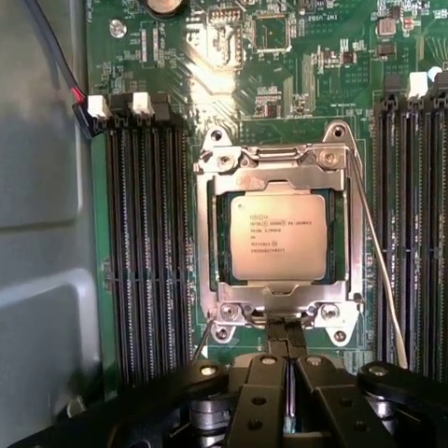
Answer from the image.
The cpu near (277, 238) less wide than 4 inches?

yes

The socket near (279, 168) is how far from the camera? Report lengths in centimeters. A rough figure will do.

That's 16 centimeters.

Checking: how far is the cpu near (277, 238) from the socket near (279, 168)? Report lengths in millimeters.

About 31 millimeters.

